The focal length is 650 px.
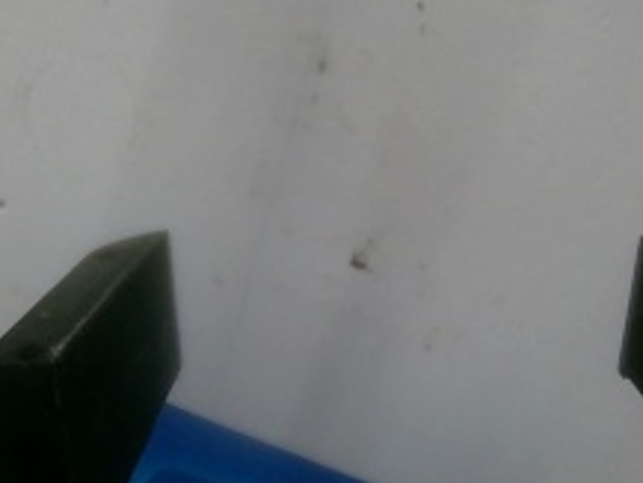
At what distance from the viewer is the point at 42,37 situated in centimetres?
26.2

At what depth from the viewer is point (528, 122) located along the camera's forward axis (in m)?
0.232

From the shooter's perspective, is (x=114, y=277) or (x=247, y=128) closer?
(x=114, y=277)

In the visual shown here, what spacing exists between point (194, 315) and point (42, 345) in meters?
0.197

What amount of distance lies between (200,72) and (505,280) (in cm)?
14.2

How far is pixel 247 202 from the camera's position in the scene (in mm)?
255

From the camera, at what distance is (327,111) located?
0.245m

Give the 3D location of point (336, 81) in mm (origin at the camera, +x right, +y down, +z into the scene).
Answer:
(6, -60, 243)

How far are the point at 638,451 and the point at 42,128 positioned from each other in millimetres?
268

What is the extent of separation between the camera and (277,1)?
24.3cm

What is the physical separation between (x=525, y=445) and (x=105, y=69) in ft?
0.729

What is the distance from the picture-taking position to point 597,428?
24.1 centimetres

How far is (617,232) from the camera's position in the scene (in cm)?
23.1

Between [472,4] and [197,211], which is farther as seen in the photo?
[197,211]

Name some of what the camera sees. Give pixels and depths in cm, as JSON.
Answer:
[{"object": "stained white sheet", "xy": [377, 120], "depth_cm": 24.2}]

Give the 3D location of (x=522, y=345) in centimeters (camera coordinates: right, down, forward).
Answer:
(7.7, 4.0, 24.2)

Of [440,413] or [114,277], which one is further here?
[440,413]

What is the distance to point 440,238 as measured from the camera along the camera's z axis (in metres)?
0.243
